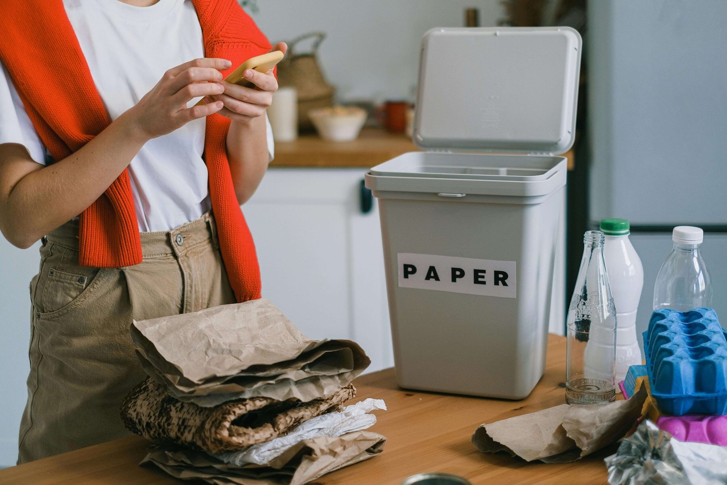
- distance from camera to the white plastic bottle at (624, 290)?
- 1.45 metres
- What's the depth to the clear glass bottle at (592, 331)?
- 1.44 metres
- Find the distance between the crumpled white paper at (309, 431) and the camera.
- 1.28 metres
